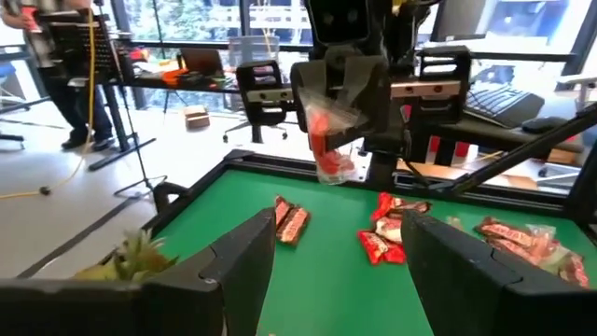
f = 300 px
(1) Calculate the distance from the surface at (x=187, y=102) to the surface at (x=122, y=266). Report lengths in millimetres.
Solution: approximately 3613 mm
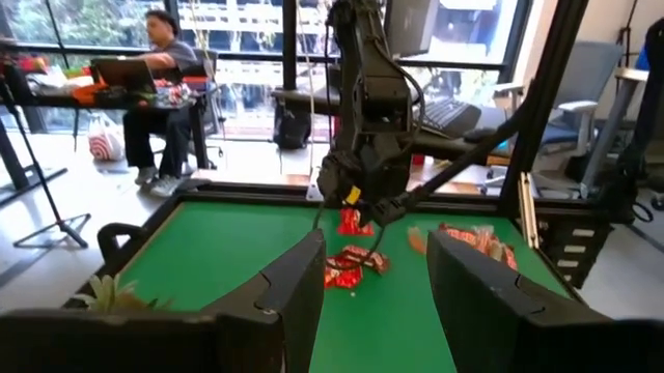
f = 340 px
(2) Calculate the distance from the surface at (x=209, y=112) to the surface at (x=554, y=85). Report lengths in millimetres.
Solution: approximately 2131 mm
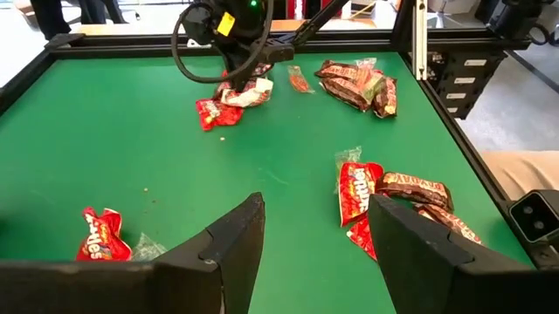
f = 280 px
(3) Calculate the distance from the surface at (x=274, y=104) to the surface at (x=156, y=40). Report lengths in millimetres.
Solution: approximately 335 mm
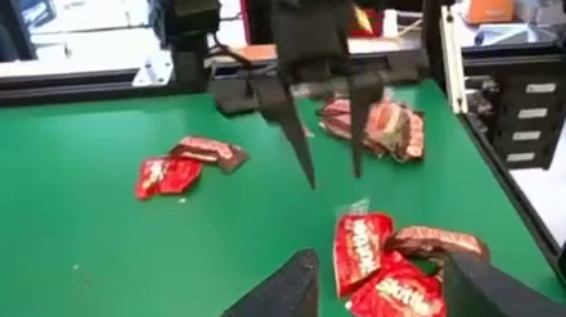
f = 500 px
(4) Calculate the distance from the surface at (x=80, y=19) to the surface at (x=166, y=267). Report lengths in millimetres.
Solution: approximately 3386 mm
